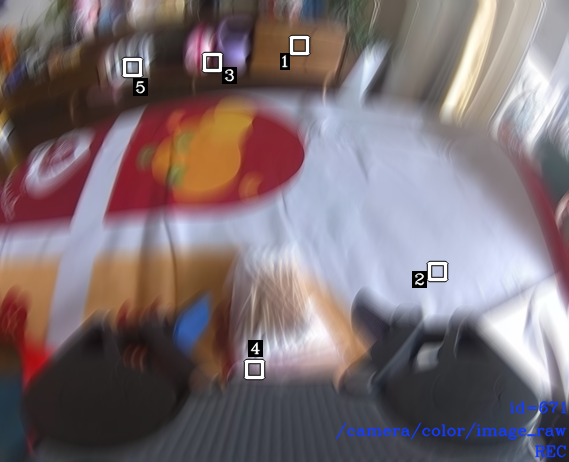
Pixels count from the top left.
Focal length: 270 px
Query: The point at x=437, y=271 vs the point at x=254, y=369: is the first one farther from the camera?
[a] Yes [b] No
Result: [a] Yes
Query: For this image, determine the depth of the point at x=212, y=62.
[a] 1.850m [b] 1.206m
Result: [b] 1.206m
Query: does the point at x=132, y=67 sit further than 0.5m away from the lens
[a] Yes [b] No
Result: [a] Yes
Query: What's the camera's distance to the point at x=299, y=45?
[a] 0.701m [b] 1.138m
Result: [b] 1.138m
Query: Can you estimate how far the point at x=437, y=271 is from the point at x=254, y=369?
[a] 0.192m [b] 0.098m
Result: [a] 0.192m
